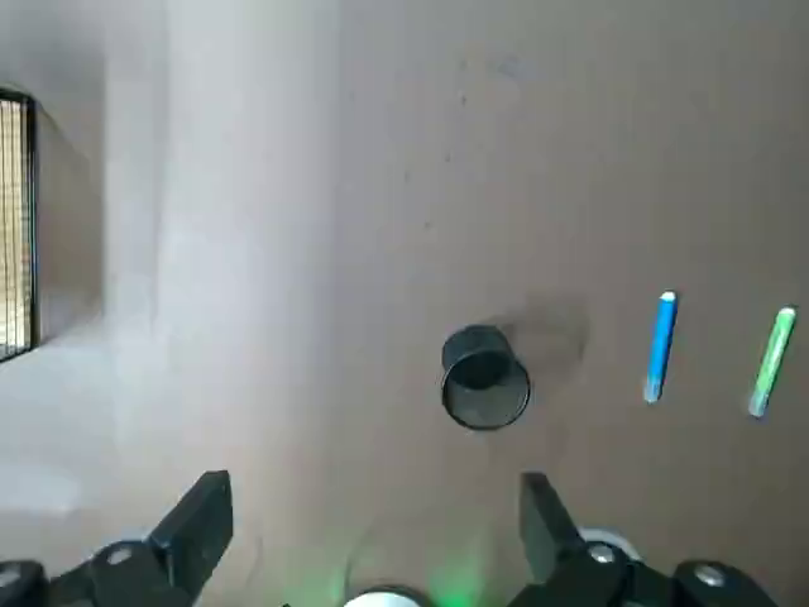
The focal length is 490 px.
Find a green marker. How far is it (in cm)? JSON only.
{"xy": [785, 319], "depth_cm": 55.4}
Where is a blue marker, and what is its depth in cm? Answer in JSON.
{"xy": [666, 310], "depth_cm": 56.2}
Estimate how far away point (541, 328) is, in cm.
57.4
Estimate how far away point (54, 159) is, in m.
0.55
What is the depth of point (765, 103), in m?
0.50
